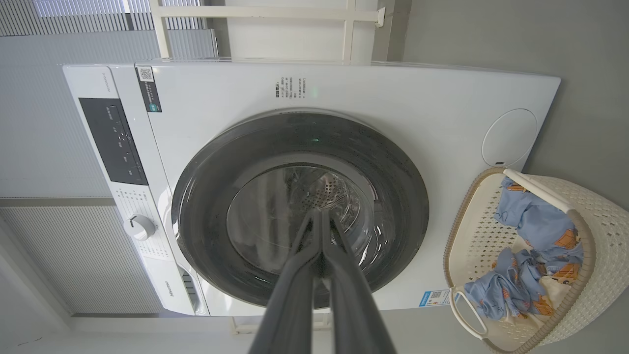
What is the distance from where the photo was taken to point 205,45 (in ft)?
3.419

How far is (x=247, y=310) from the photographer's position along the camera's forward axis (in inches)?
23.15

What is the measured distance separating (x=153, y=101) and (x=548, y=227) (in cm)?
60.3

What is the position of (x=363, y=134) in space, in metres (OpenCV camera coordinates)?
(0.071, -0.058, 0.351)

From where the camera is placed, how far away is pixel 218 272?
49.0cm

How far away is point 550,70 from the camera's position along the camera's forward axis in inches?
16.24

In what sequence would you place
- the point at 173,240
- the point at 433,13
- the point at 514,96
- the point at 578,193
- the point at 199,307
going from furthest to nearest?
the point at 433,13
the point at 199,307
the point at 173,240
the point at 514,96
the point at 578,193

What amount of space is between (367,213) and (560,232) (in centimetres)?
28.5

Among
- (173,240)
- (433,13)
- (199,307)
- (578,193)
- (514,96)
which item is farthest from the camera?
(433,13)

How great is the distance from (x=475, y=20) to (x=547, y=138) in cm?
36.5

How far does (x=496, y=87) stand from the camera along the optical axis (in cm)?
37.5

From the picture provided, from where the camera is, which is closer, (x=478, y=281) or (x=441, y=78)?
(x=441, y=78)

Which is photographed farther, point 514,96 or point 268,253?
point 268,253

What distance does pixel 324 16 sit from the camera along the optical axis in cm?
102.0

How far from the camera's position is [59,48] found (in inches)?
44.85

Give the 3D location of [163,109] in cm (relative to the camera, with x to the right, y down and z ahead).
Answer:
(-22.8, -9.8, 36.5)

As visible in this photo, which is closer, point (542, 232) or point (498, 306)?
point (542, 232)

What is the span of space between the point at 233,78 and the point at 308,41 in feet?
2.992

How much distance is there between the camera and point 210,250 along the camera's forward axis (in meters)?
0.468

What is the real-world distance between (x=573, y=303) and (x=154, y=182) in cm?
61.3

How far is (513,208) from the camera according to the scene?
0.368 meters

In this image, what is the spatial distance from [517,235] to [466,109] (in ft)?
0.950

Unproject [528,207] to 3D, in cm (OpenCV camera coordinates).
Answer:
(31.5, 4.8, 35.1)
